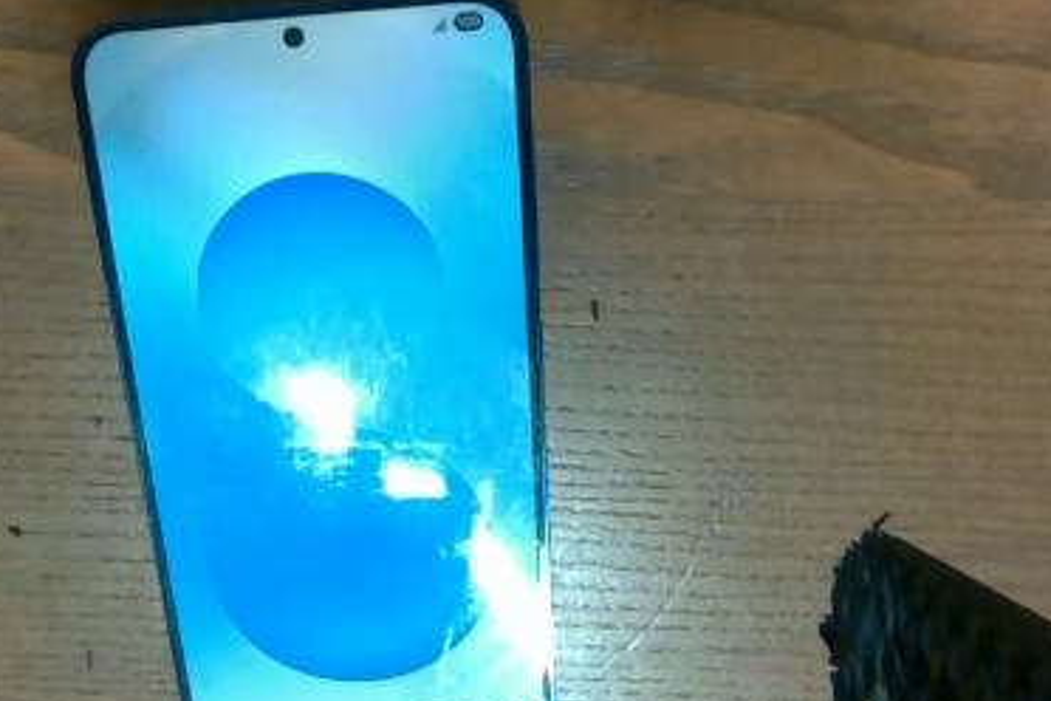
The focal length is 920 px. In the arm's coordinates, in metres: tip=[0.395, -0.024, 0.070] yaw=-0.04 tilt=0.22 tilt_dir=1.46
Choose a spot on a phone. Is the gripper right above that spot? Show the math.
Phone: pixel (317, 383)
Where the gripper would land: (382, 349)
Gap right in the image ≈ -0.012 m
Gap up in the image ≈ -0.006 m
Image right, in the arm's axes = (cos(yaw), sin(yaw)) = (cos(-0.04), sin(-0.04)) = (0.999, -0.040)
Image up, in the arm's axes = (-sin(yaw), cos(yaw)) = (0.040, 0.999)
Move = gap right × image right + gap up × image up = -0.012 × (0.999, -0.040) + (-0.006) × (0.040, 0.999) = (-0.012, -0.006) m
New position = tip + move = (0.395, -0.024) + (-0.012, -0.006) = (0.383, -0.030) m
Length of the move = √((-0.012)² + (-0.006)²) = 0.013 m
Lined up (within 0.02 m)? 0.013 < 0.02, so yes
